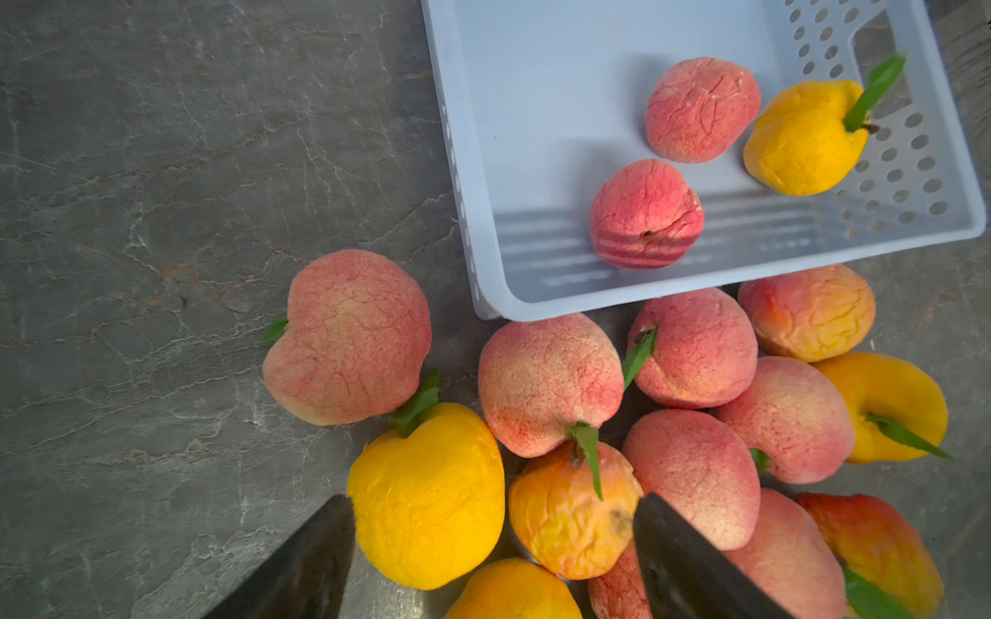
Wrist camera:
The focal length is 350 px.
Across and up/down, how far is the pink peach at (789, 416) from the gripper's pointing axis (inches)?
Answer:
6.5 inches right / 1.8 inches down
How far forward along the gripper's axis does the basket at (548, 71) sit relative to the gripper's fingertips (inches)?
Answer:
9.0 inches
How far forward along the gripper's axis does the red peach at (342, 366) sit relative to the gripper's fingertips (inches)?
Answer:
2.0 inches
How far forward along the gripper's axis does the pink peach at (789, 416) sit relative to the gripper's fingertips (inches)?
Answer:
3.3 inches
